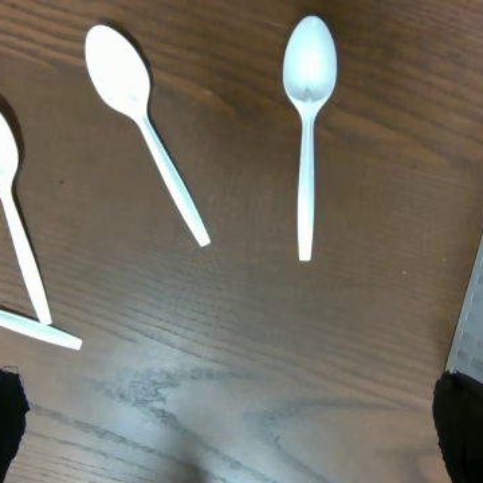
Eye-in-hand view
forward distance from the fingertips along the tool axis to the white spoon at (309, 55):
25.7 cm.
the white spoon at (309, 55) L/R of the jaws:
Right.
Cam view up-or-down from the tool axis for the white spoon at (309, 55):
Up.
